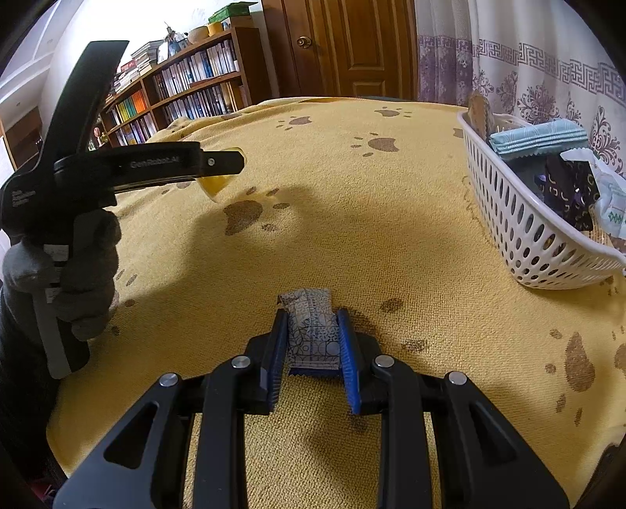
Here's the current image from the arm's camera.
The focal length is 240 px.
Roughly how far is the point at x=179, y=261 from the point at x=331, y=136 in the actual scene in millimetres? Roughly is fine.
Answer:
About 238 mm
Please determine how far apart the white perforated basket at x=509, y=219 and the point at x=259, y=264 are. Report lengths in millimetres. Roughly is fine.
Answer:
About 159 mm
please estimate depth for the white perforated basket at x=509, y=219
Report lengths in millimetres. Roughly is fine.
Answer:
About 96 mm
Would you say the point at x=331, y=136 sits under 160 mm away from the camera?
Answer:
No
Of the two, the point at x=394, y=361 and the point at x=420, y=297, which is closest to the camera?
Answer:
The point at x=394, y=361
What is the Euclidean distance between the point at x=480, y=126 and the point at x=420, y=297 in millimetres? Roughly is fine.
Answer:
About 111 mm
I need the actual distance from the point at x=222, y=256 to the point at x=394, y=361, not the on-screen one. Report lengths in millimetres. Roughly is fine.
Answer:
About 142 mm
